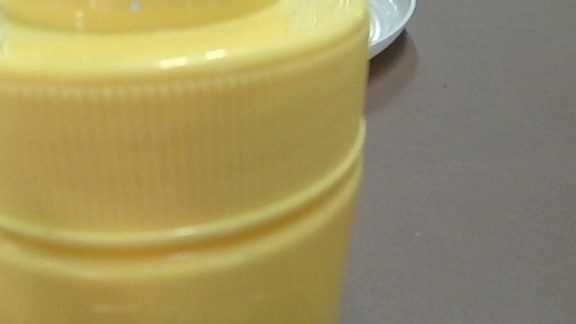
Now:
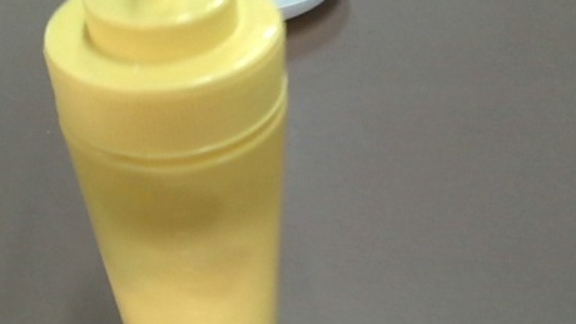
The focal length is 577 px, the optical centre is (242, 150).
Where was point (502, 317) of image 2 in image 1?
out of view
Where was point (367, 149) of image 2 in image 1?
[450, 251]
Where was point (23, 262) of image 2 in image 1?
out of view
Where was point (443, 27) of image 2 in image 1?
[538, 79]
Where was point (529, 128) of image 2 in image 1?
out of view
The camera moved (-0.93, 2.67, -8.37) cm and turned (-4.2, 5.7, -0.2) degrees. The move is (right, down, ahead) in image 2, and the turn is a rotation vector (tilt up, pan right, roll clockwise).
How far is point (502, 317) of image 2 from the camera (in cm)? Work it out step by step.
Match in image 1: out of view, so can't triangulate
Depth ≈ 26.3 cm
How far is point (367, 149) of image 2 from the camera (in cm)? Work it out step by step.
Match in image 1: (450, 251)
Lens distortion: small
With the camera's turn undone = (450, 251) rotated by (4.2, -5.7, 0.2) degrees = (385, 206)
Shift in y = 206 − 149 = 57 px
Pixels from centre = 206 − 150 = 56 px
Depth = (focal length × move down − pixels from centre × move ahead) / shift = (577 × 2.67 − 56 × (-8.37)) / 57 = (1540.59 − (-468.72)) / 57 = 2009.31 / 57 = 35.3 cm
